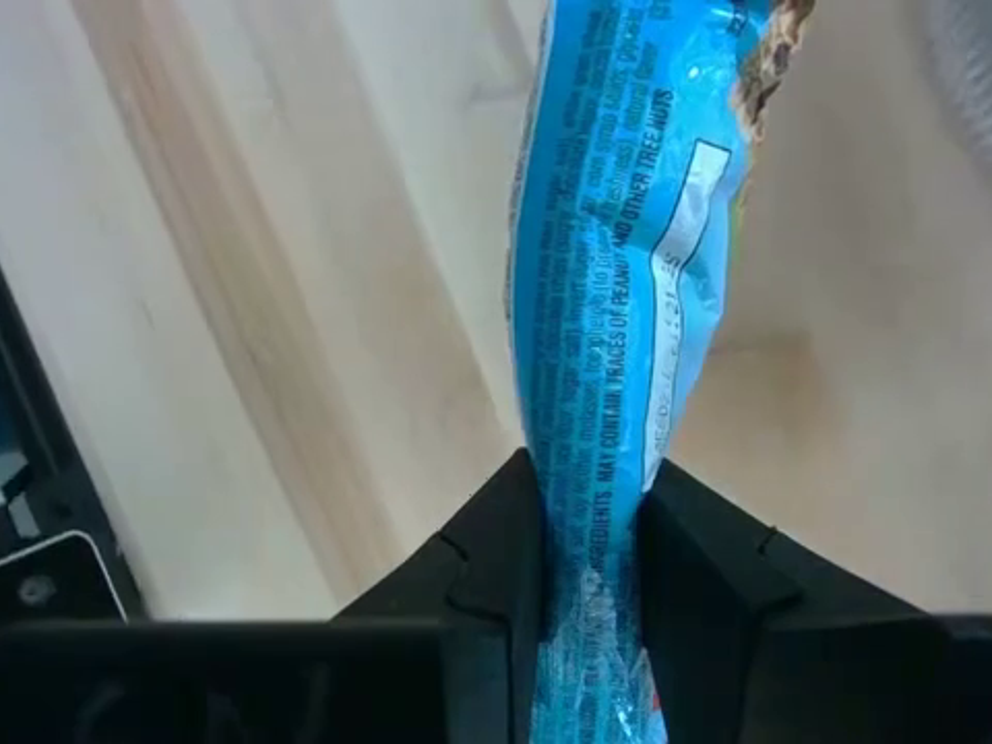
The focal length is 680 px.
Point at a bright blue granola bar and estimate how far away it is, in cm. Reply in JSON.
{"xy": [633, 228], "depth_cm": 8.1}
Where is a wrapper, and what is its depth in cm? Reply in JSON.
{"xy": [598, 445], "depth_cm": 8.2}
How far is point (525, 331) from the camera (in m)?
0.085
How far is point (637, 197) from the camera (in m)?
0.080
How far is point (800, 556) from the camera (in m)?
0.069
